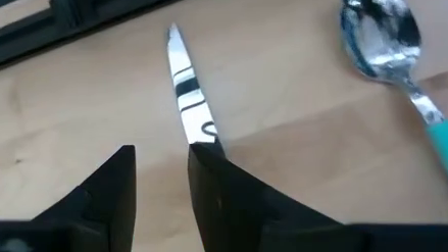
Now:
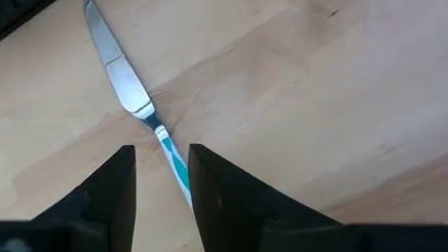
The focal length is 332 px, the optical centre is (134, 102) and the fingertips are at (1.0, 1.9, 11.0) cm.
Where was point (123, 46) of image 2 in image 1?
[204, 87]
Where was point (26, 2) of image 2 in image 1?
[107, 14]
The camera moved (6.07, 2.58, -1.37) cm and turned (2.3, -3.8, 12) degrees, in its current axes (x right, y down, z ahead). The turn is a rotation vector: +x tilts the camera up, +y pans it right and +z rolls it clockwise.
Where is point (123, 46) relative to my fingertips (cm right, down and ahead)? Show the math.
Same point in image 1: (204, 87)
Lens distortion: small
With the camera's turn undone = (204, 87) rotated by (-2.3, 3.8, -12) degrees = (224, 83)
Shift in x = 224 - 123 = 101 px
Pixels from centre = 224 - 134 = 90 px
Depth = (focal length × move right - pixels from centre × move ahead) / shift = (332 × 6.07 - 90 × (-1.37)) / 101 = (2015.24 - (-123.3)) / 101 = 2138.54 / 101 = 21.2 cm
Right of the camera = (x - centre x) × depth / focal length = (123 - 134) × 21.2 / 332 = -0.7 cm
Down from the camera = (y - centre y) × depth / focal length = (46 - 102) × 21.2 / 332 = -3.6 cm
From the fingertips = (right, down, depth) - fingertips = (-0.7, -3.6, 21.2) - (1.0, 1.9, 11.0) = (-1.7, -5.5, 10.2) cm
Would closing now pinch that exact spot? no
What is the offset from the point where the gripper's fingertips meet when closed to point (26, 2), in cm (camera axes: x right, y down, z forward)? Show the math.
Same point in image 1: (107, 14)
Lens distortion: small
With the camera's turn undone = (107, 14) rotated by (-2.3, 3.8, -12) degrees = (113, 34)
Shift in x = 113 - 26 = 87 px
Pixels from centre = 113 - 134 = -21 px
Depth = (focal length × move right - pixels from centre × move ahead) / shift = (332 × 6.07 - (-21) × (-1.37)) / 87 = (2015.24 - 28.77) / 87 = 1986.47 / 87 = 22.8 cm
Right of the camera = (x - centre x) × depth / focal length = (26 - 134) × 22.8 / 332 = -7.4 cm
Down from the camera = (y - centre y) × depth / focal length = (2 - 102) × 22.8 / 332 = -6.9 cm
From the fingertips = (right, down, depth) - fingertips = (-7.4, -6.9, 22.8) - (1.0, 1.9, 11.0) = (-8.4, -8.8, 11.8) cm
Would closing now pinch that exact spot? no
